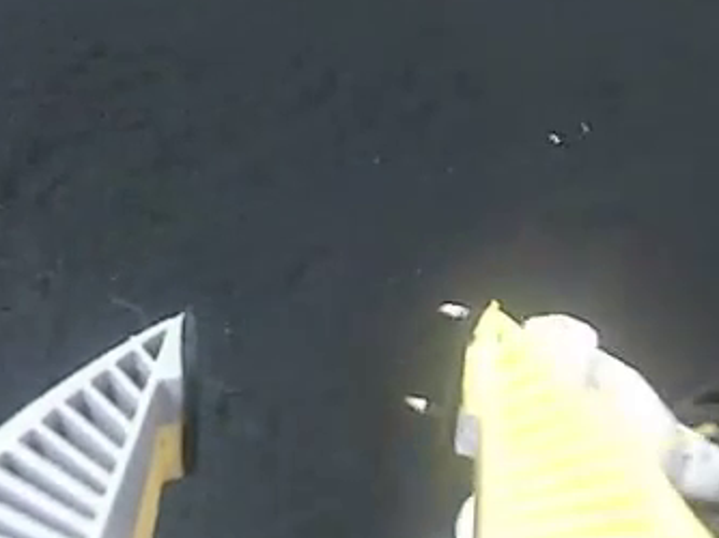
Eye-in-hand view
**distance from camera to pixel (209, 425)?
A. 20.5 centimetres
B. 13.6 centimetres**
A. 20.5 centimetres

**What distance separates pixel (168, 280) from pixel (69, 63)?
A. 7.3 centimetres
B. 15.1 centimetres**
A. 7.3 centimetres

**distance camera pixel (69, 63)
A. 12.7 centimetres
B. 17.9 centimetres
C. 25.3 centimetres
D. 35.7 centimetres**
C. 25.3 centimetres

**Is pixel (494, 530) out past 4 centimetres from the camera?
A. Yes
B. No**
A. Yes

